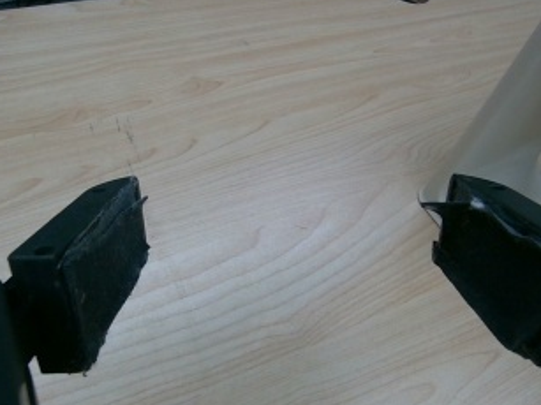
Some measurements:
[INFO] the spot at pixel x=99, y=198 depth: 9.2 centimetres
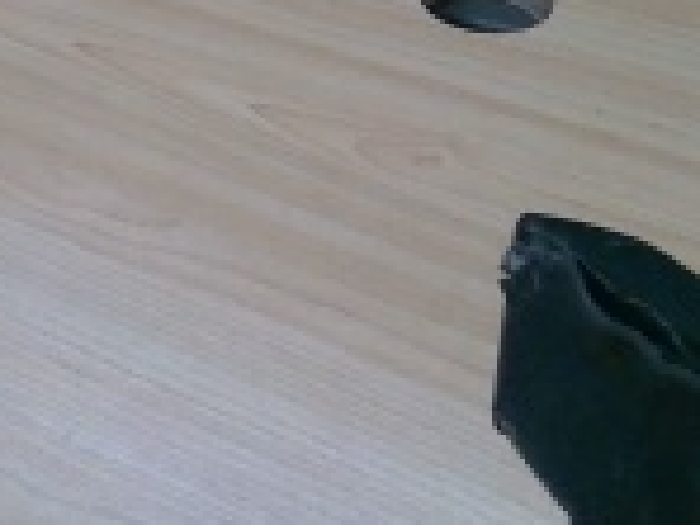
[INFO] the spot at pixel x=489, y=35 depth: 39.7 centimetres
